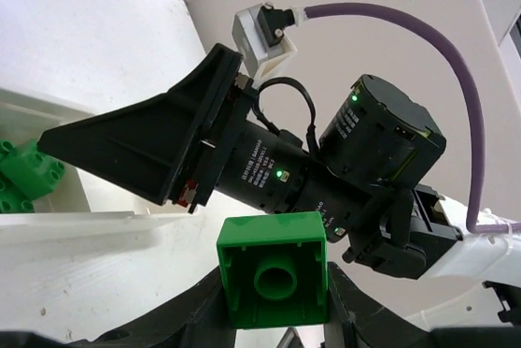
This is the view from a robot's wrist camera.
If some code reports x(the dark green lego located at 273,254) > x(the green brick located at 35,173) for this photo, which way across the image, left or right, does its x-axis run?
right
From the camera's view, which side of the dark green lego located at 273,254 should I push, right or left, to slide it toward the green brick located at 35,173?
right
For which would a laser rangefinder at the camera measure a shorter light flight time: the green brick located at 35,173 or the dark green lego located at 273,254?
the dark green lego
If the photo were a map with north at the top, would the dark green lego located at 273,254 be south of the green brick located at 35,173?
yes
